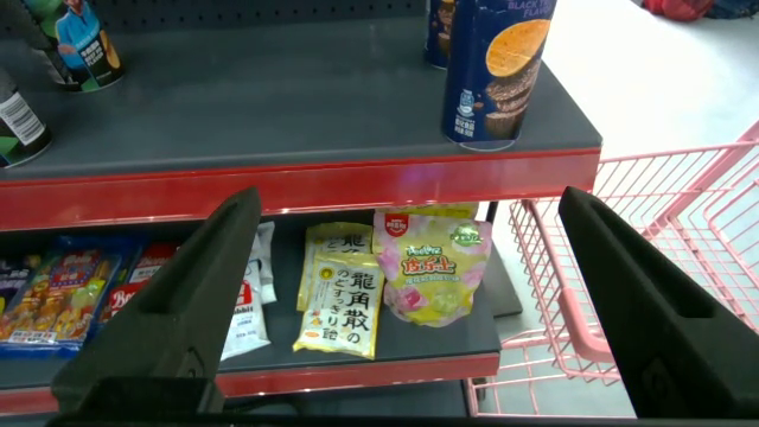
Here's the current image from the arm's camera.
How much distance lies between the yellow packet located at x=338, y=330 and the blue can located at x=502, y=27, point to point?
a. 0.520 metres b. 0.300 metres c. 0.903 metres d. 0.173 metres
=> a
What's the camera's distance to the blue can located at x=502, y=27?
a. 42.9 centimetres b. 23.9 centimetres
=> b
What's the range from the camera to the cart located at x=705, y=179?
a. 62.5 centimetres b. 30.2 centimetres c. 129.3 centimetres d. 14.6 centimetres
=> a
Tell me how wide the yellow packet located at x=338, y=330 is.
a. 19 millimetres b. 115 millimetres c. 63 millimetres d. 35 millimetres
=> b
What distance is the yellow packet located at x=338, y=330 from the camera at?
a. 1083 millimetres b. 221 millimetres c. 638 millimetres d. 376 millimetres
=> c
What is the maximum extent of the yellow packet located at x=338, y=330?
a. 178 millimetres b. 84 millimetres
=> a
